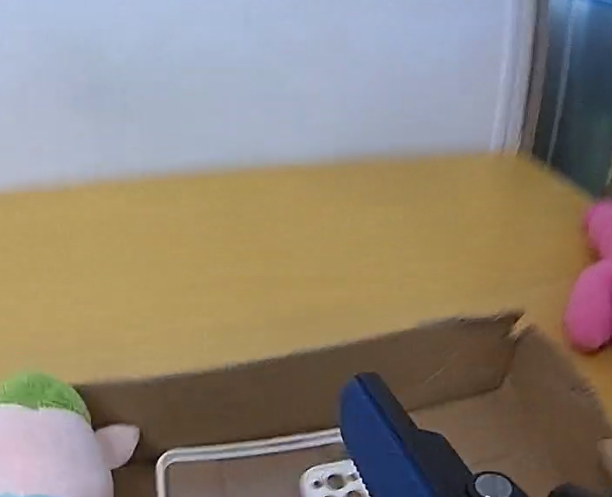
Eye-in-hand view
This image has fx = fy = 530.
Question: The shallow cardboard box at (327, 378) vs the surface at (215, 229), which is nearer the lens?
Answer: shallow cardboard box at (327, 378)

Question: What's the camera depth reading for the white phone case at (258, 481)? Answer in meters.
Answer: 0.338

Question: Measure the straight-line distance from the surface at (215, 229) to the white phone case at (258, 481). Answer in meters.
Answer: 0.366

Question: How far off is the surface at (255, 378) from whoever took this picture? Answer in meters.
Answer: 0.360

